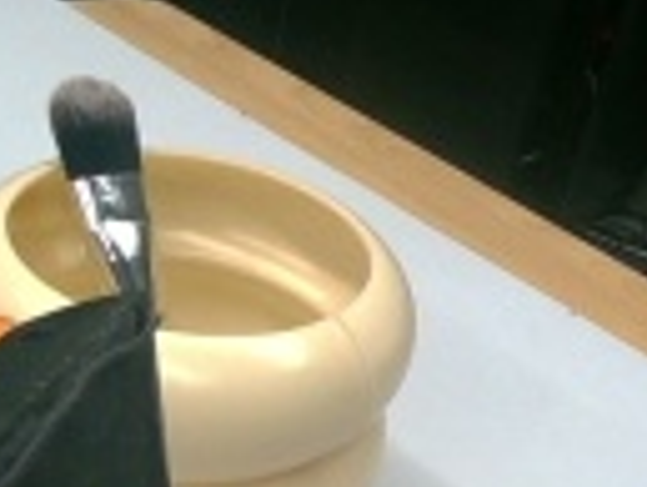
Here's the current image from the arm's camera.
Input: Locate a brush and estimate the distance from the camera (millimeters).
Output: (107, 188), 266 millimeters
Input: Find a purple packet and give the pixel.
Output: There isn't a purple packet in this view.
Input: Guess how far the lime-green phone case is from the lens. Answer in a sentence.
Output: There isn't a lime-green phone case in this view.
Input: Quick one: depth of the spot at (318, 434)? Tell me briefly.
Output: 229 millimeters.
